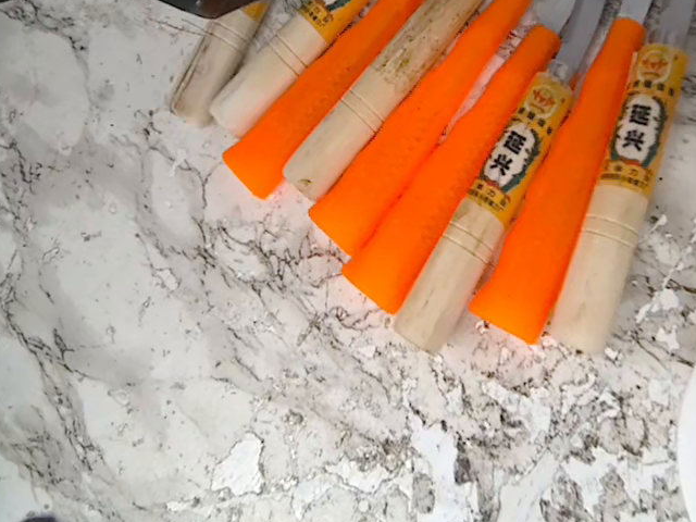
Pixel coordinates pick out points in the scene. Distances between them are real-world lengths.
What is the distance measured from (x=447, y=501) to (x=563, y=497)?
0.162 feet

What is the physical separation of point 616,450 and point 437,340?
84 mm

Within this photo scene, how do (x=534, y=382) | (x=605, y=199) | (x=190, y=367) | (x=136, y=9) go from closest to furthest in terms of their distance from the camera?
1. (x=605, y=199)
2. (x=534, y=382)
3. (x=190, y=367)
4. (x=136, y=9)

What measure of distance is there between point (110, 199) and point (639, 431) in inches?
11.30

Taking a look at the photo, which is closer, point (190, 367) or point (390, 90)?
point (390, 90)

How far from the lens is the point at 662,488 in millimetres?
301

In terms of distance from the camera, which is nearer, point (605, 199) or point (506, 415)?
point (605, 199)

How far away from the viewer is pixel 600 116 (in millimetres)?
312

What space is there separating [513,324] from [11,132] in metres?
0.312

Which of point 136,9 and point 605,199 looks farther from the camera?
point 136,9

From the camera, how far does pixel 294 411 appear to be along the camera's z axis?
14.16 inches

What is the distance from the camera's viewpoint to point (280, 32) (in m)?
0.357

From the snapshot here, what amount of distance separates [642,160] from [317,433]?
185mm

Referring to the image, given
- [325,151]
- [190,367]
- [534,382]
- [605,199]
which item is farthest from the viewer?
[190,367]

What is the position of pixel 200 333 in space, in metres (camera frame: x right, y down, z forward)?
(-0.072, 0.031, 0.381)

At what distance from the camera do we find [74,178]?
420mm

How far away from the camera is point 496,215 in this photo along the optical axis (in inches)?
12.42

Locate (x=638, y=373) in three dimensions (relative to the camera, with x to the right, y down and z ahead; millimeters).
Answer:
(123, 42, 308)

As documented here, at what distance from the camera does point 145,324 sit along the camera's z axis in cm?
39.3

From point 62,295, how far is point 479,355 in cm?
22.7

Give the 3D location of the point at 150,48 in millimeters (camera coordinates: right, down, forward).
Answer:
(-111, -115, 414)

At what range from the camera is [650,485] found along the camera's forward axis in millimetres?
303

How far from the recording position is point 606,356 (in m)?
0.314
